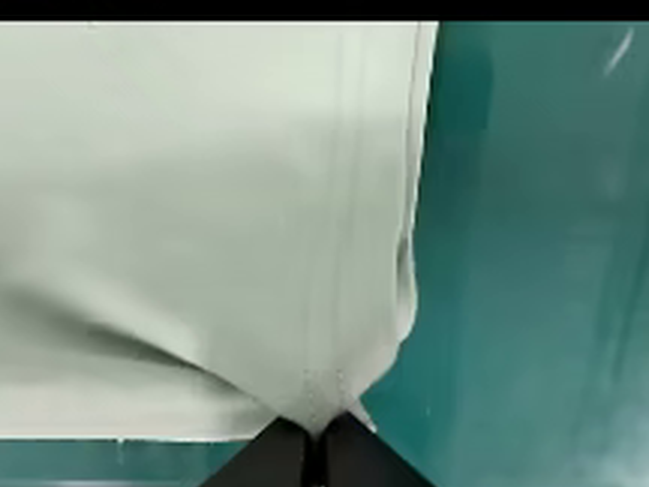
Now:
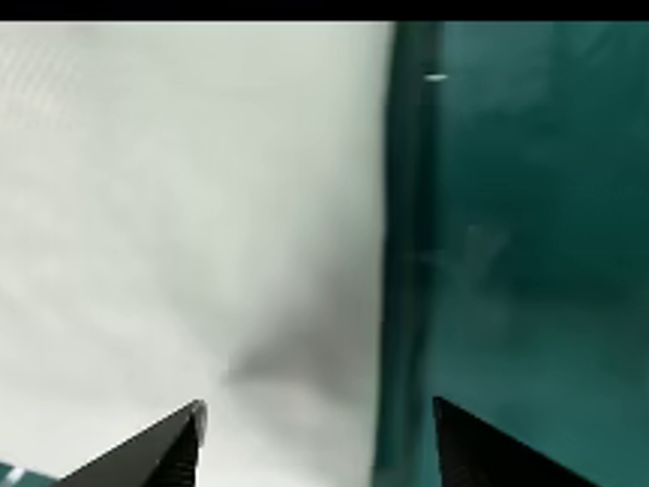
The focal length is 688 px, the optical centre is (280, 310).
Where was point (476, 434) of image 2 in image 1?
on the gripper
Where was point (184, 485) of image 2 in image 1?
on the gripper
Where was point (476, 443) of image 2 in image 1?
on the gripper
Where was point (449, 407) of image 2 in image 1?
on the gripper
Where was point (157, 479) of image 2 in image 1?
on the gripper
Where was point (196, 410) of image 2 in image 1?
on the gripper
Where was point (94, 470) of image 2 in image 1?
on the gripper
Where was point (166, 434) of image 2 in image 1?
on the gripper
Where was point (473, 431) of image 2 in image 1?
on the gripper
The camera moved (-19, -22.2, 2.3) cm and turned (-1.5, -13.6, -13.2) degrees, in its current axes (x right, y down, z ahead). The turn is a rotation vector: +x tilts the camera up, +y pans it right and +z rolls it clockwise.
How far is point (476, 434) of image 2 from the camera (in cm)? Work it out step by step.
Same point in image 1: it moves with the camera, so can't triangulate
Estimated depth ≈ 14.1 cm
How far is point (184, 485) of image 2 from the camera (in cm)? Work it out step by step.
Same point in image 1: it moves with the camera, so can't triangulate
Estimated depth ≈ 15.0 cm
